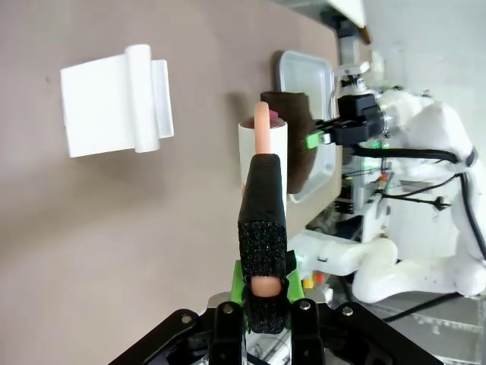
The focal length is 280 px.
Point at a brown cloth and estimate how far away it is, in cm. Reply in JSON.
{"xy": [291, 106], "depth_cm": 41.0}
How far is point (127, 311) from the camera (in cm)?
35.6
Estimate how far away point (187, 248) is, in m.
0.44
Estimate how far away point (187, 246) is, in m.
0.44
